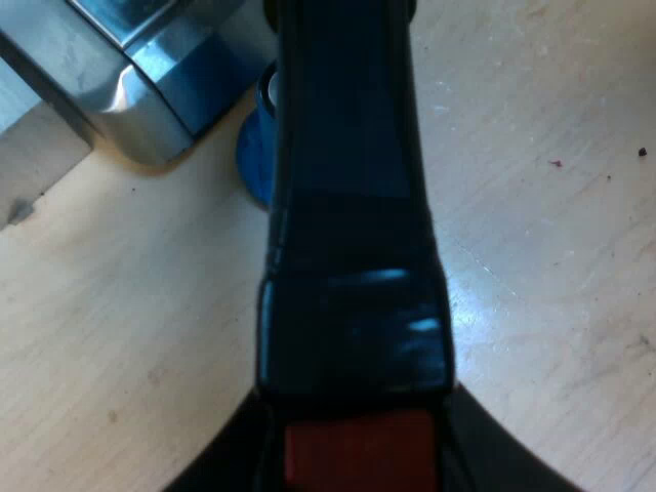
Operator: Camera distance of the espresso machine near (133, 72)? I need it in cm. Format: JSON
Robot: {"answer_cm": 21.4}
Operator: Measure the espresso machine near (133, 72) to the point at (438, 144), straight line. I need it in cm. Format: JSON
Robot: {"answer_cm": 12.9}
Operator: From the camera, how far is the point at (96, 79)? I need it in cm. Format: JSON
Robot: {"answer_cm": 21.4}
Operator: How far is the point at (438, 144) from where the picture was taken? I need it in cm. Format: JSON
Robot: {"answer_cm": 27.3}
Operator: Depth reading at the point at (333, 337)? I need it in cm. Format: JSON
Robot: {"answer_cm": 8.3}
